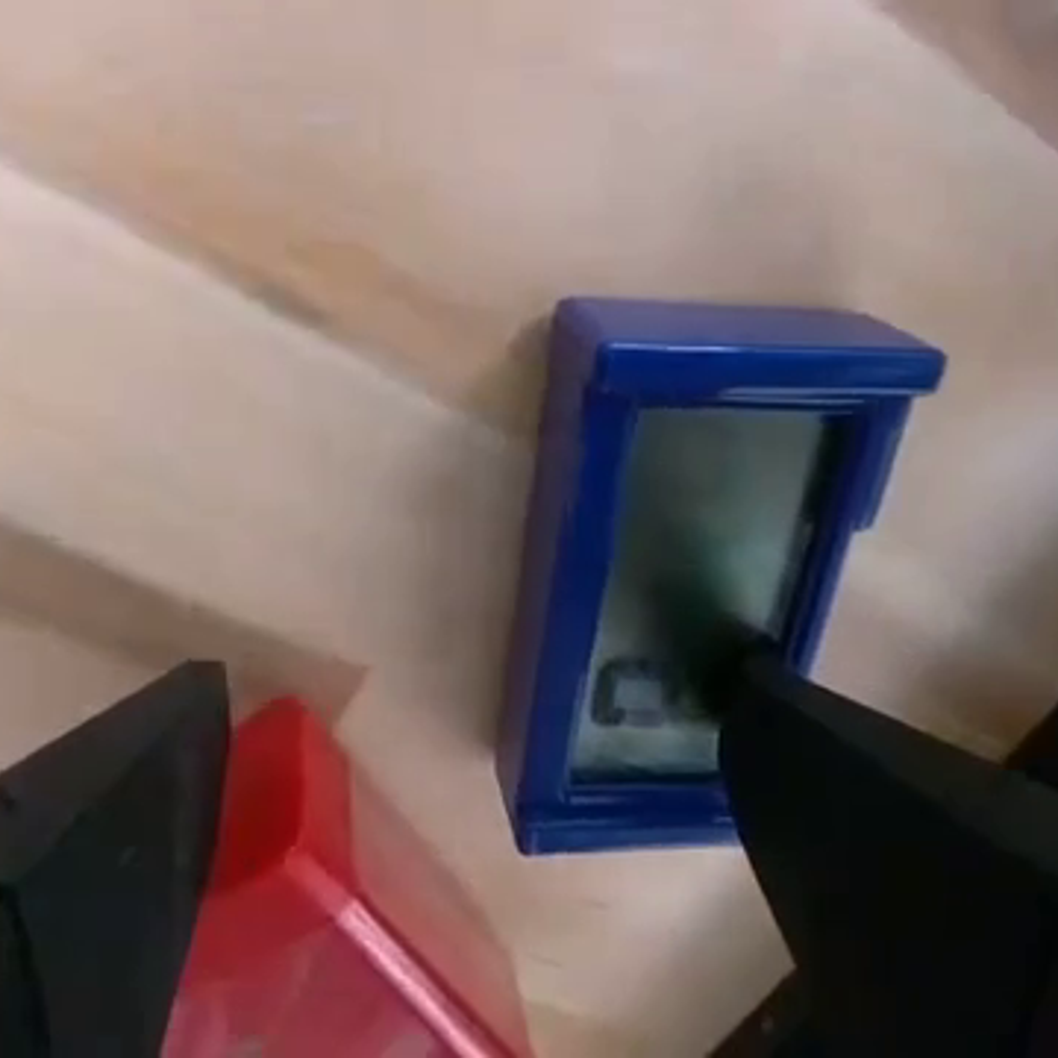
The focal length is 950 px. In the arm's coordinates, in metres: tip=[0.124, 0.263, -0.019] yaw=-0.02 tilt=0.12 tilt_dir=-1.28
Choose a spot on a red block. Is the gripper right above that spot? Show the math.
Red block: at (318, 927)
Where the gripper would land: (489, 677)
Offset right in the image ≈ -0.020 m
Offset up in the image ≈ -0.017 m
Image right, in the arm's axes = (cos(yaw), sin(yaw)) = (cos(-0.02), sin(-0.02)) = (1.000, -0.020)
Image up, in the arm's axes = (-sin(yaw), cos(yaw)) = (0.020, 1.000)
Move = offset right × image right + offset up × image up = -0.020 × (1.000, -0.020) + (-0.017) × (0.020, 1.000) = (-0.020, -0.017) m
New position = tip + move = (0.124, 0.263) + (-0.020, -0.017) = (0.104, 0.246) m
Distance to move = √((-0.020)² + (-0.017)²) = 0.026 m
Lined up (within 0.02 m)? 0.026 ≥ 0.02, so no
